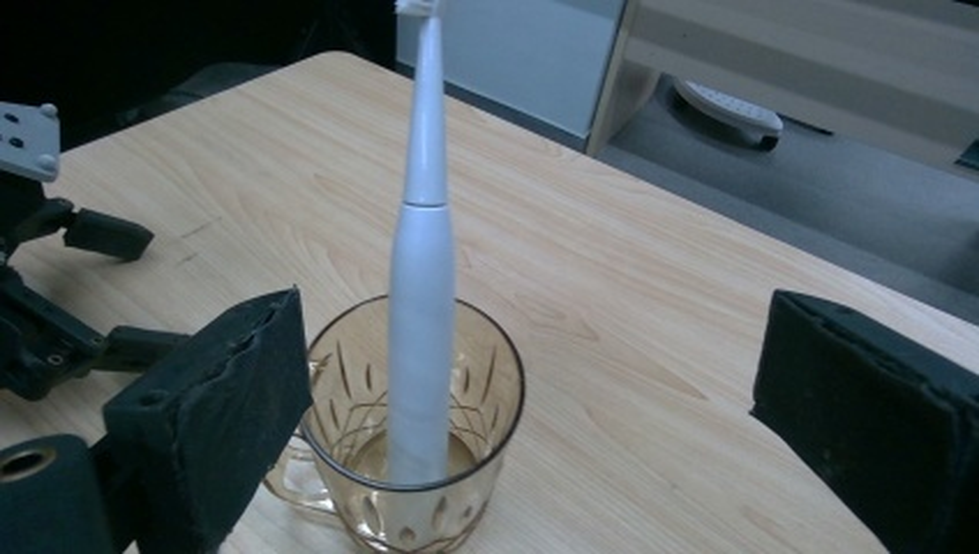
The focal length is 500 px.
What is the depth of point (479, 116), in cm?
49.1
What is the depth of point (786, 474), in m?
0.270
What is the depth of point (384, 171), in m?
0.414
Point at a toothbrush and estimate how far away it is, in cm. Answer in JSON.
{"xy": [423, 257], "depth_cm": 16.6}
